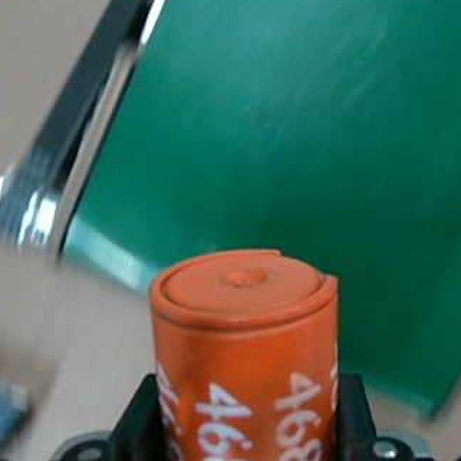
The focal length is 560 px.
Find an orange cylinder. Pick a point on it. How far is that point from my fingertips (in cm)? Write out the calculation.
Where the fingertips would meet: at (253, 403), depth ≈ 16.4 cm
Orange cylinder: at (244, 319), depth ≈ 11.5 cm
Ahead = object depth - fingertip depth = 11.5 - 16.4 = -4.9 cm
Right of the fingertips ≈ 0.1 cm
Down from the fingertips ≈ -3.6 cm
Straight-line distance = √(ahead² + right² + down²) = √((-4.9)² + 0.1² + (-3.6)²) = 6.1 cm
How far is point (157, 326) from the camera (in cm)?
12.4
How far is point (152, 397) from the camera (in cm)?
14.4
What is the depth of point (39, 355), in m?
0.275
